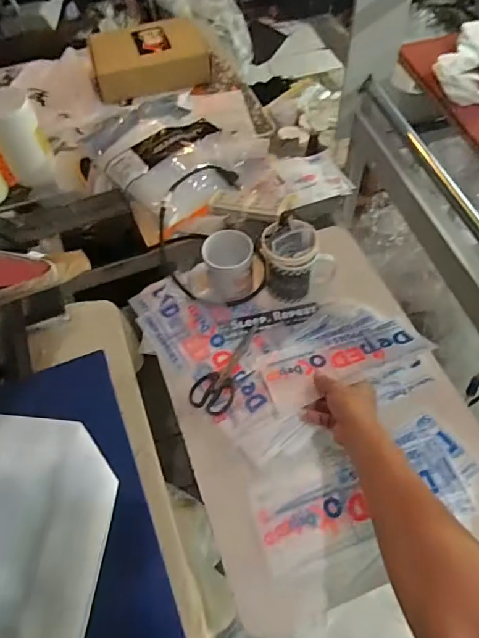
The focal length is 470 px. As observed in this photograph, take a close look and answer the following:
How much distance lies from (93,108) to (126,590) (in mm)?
984

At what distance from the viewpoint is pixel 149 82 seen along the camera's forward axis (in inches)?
41.48

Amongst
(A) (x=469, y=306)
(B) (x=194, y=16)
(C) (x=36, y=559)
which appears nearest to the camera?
(C) (x=36, y=559)

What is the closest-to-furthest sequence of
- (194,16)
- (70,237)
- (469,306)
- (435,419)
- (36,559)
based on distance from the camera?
(36,559), (435,419), (469,306), (70,237), (194,16)

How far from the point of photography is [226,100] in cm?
105.2

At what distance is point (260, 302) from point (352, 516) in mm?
357

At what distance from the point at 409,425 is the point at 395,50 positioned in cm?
83.3

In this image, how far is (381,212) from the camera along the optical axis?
1.368 m

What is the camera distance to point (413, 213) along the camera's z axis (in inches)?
38.76

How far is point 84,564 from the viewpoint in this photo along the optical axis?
47.2 cm

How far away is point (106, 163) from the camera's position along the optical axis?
0.910 m

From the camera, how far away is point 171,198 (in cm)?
88.6

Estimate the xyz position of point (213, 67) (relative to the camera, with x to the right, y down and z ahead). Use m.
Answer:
(-0.061, -0.603, 1.115)

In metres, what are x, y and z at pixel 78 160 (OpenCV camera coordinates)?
(-0.329, -0.324, 0.951)

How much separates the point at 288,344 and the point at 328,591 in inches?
12.98

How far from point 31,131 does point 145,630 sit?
83.4cm

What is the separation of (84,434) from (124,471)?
0.209 feet

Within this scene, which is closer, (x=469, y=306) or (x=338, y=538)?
(x=338, y=538)

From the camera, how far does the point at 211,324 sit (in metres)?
0.769

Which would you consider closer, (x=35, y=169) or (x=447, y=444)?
(x=447, y=444)

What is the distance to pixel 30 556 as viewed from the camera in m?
0.478

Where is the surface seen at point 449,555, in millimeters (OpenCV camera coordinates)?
(171, 192, 377)

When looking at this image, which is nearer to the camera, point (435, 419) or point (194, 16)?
point (435, 419)
